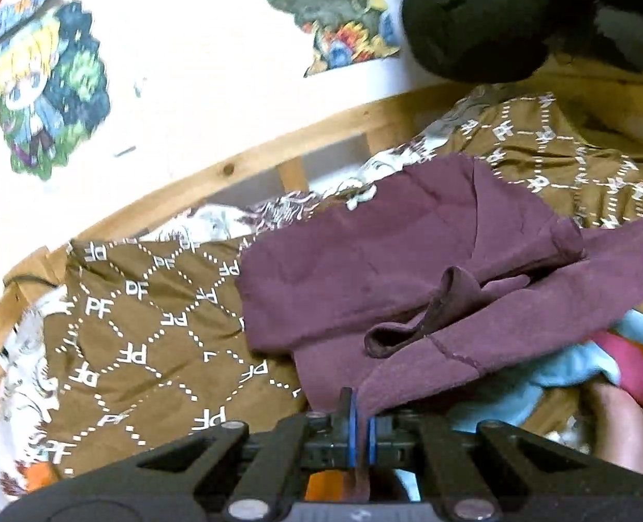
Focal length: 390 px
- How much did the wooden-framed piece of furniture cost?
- The photo can't show what it cost.
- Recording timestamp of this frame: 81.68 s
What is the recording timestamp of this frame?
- 81.68 s
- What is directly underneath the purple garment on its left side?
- Brown fabric with white markings
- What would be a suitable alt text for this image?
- A black gripper holds part of a purple garment above a patterned brown cloth by a wooden rail.
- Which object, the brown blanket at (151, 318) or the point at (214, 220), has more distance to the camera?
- the point at (214, 220)
